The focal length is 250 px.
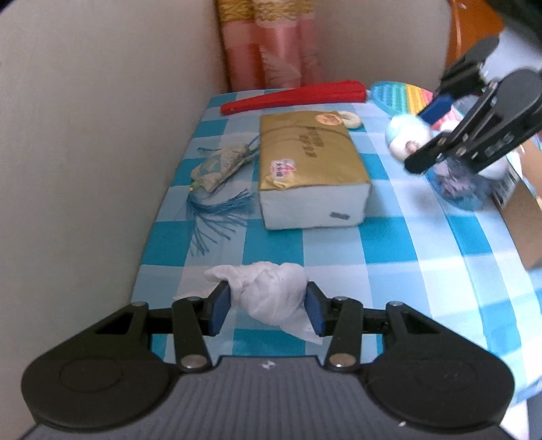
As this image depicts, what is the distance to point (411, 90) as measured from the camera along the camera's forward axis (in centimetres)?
44.2

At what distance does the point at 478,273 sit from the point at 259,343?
0.746ft

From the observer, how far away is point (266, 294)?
14.0 cm

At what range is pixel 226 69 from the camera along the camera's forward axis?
0.574 meters

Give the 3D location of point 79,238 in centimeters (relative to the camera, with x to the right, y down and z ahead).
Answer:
(-14.4, 0.9, 15.3)

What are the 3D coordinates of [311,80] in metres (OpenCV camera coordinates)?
(0.121, -0.412, 0.617)

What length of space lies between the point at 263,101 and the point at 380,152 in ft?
0.746

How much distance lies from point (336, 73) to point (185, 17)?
3.035 ft

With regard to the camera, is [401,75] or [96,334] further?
[401,75]

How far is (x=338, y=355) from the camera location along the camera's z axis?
0.199ft

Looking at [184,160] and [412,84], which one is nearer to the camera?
[184,160]

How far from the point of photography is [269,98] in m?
0.416

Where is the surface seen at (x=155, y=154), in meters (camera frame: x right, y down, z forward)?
(-0.135, -0.088, 0.273)

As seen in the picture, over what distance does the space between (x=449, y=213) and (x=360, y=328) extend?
0.823 ft

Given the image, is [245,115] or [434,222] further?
[245,115]

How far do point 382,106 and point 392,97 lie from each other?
5.2 centimetres

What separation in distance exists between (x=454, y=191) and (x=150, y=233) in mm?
359

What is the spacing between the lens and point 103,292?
0.178 metres

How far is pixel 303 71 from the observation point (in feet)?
1.900

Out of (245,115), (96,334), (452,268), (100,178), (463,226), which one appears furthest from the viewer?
(245,115)

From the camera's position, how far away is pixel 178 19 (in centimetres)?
27.2

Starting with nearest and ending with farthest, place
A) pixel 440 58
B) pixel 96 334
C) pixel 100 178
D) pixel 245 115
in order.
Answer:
pixel 96 334
pixel 100 178
pixel 245 115
pixel 440 58

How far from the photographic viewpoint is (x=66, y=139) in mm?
132
